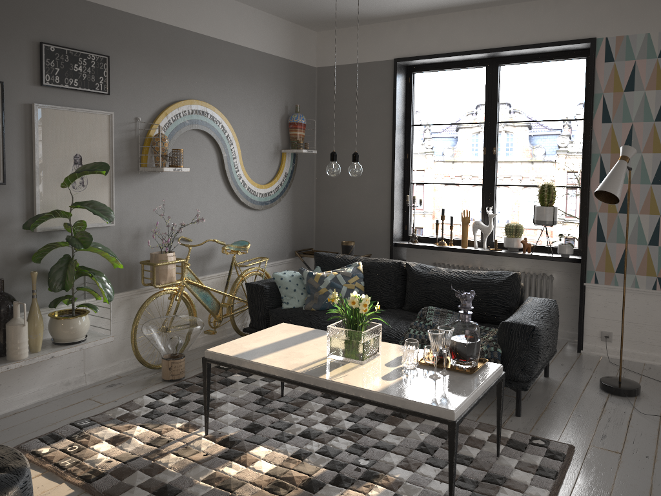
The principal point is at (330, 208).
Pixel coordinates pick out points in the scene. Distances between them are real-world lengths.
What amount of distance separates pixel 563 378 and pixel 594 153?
1.85m

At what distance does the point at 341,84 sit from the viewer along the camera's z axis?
6.01 meters

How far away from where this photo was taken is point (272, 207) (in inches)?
222

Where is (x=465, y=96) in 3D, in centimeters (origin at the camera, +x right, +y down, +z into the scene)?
(870, -726, 3692)

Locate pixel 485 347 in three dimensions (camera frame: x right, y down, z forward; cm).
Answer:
(97, 87, 356)

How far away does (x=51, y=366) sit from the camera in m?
3.75

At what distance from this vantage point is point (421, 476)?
2791 millimetres

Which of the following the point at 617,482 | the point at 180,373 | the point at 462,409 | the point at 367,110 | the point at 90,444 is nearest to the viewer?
the point at 462,409

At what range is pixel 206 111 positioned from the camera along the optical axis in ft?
15.7

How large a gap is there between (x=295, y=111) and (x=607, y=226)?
3.05 metres

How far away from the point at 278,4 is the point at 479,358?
3.61 metres

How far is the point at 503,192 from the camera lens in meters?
35.9

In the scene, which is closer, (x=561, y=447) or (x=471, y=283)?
(x=561, y=447)

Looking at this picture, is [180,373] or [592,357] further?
[592,357]

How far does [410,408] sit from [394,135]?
3.58m

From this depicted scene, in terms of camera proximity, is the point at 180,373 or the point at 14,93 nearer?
the point at 14,93

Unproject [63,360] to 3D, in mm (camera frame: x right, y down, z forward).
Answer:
(-1785, 1014, 3819)

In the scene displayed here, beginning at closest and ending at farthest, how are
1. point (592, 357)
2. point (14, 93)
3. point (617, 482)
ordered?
1. point (617, 482)
2. point (14, 93)
3. point (592, 357)

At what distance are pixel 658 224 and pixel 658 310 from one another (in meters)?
0.69

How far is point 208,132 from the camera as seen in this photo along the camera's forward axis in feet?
15.8

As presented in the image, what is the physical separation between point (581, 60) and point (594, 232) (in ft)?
105

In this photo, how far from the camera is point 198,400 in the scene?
367cm

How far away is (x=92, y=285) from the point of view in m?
3.98
